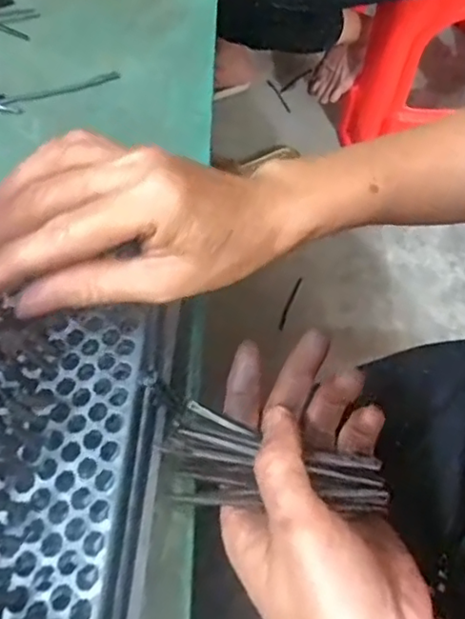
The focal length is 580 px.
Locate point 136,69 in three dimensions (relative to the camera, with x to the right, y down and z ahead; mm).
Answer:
(-86, -213, 493)

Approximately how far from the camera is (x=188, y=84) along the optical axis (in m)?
0.483

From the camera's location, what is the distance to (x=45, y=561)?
0.302m

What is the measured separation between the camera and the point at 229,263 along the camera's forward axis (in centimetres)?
28.4

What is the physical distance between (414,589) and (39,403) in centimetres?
19.0

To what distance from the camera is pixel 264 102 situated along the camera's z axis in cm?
116.2

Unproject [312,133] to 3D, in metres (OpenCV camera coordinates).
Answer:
(0.168, -0.384, 1.194)

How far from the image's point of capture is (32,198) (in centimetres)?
26.1

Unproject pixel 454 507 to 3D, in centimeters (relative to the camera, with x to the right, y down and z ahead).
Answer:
(14.1, 11.6, 38.5)

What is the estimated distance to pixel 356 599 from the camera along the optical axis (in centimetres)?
24.5

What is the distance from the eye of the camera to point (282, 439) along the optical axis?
0.275 metres

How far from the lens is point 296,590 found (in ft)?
0.821

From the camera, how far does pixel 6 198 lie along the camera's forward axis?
10.43 inches

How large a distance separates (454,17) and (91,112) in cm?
62.5

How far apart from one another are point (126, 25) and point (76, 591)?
1.423ft
